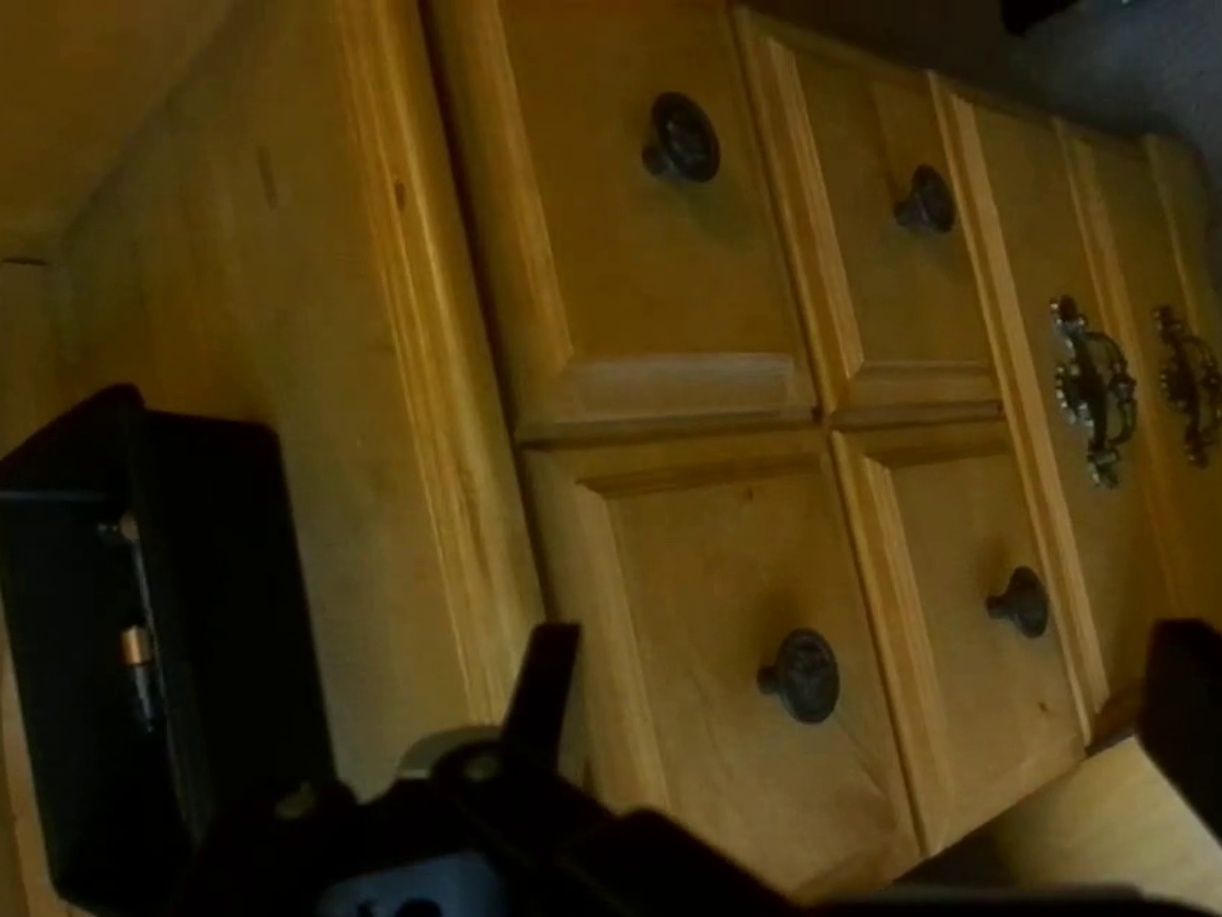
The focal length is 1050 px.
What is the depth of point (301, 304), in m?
0.325
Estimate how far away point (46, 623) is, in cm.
42.9
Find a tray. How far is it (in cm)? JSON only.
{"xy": [244, 599], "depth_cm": 32.5}
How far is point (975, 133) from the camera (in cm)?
55.3
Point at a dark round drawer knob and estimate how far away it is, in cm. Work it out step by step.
Position in the image: (805, 674)
Edge pixels: (783, 707), (830, 647)
Span in the image = sqrt((830 - 783)^2 + (707 - 647)^2) = 76 px
Real span: about 2.7 cm
Distance from the camera = focal length * real span / span in the image = 1050 * 2.7 / 76 = 37.3 cm
